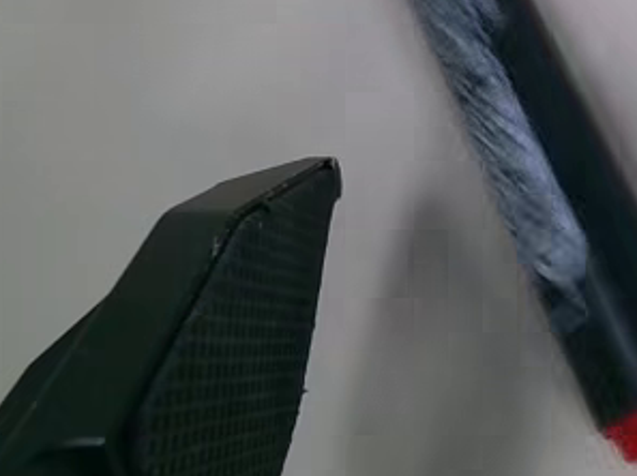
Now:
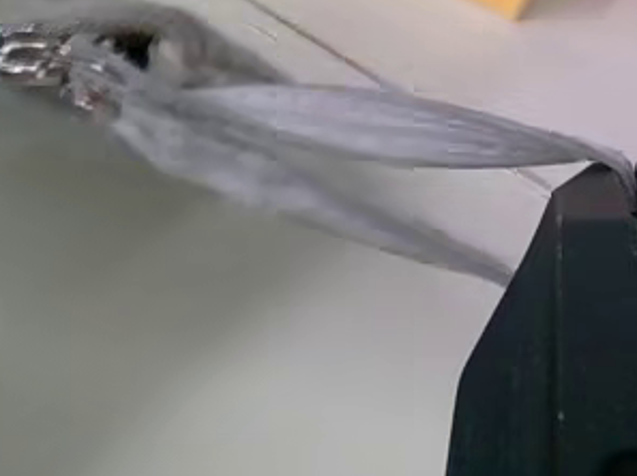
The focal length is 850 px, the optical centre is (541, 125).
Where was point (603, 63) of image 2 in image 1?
out of view
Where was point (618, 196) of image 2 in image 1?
on the gripper
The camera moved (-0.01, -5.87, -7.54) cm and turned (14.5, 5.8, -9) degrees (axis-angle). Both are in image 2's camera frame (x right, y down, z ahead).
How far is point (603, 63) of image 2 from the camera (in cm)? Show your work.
Same point in image 1: out of view, so can't triangulate
Estimated depth: about 33.1 cm
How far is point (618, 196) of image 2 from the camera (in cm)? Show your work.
Same point in image 1: it moves with the camera, so can't triangulate
Estimated depth: about 8.7 cm
